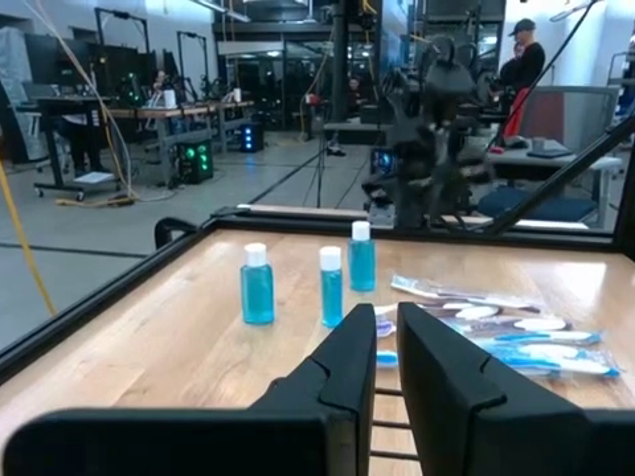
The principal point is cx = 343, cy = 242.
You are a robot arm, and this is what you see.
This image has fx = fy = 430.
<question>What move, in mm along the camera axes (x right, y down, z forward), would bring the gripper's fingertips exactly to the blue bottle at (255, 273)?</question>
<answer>-105, 14, 354</answer>
